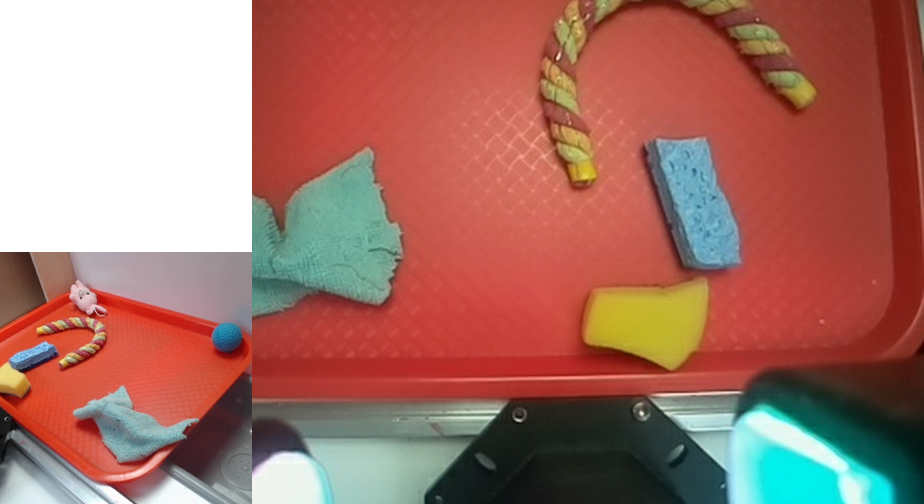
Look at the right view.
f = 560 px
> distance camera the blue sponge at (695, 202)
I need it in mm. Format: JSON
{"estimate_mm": 280}
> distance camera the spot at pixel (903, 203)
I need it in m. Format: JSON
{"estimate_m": 0.304}
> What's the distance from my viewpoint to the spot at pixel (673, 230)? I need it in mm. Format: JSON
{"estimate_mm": 288}
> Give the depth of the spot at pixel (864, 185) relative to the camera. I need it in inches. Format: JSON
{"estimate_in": 12.1}
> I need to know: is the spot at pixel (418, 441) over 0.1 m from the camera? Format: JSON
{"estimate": true}
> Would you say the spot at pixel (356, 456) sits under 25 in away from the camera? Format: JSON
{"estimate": true}
